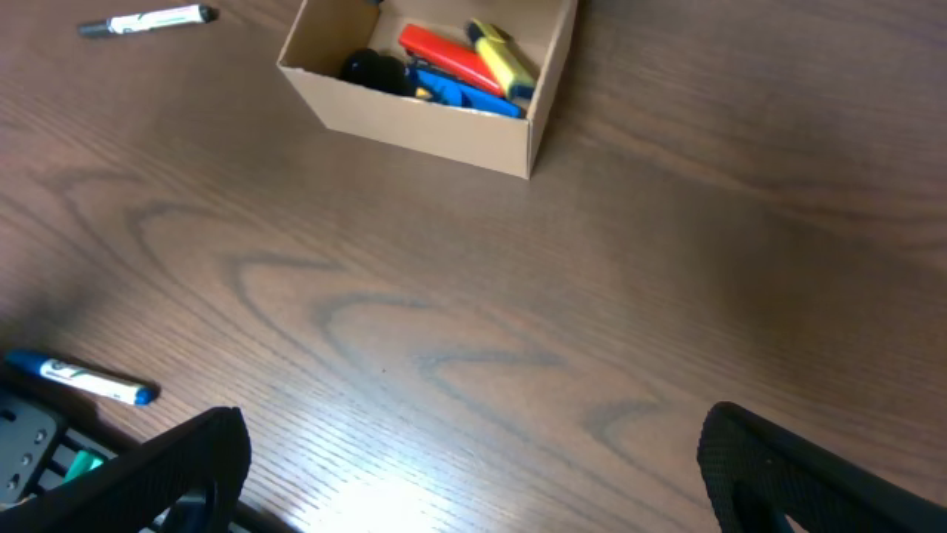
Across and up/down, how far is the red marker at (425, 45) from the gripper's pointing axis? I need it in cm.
Left: 4.0cm, up: 7.2cm
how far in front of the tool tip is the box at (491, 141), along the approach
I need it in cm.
29.3cm
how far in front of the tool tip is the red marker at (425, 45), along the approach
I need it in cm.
37.0cm
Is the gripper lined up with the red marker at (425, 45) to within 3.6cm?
Nope
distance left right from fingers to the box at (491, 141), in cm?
Right: 1.5cm
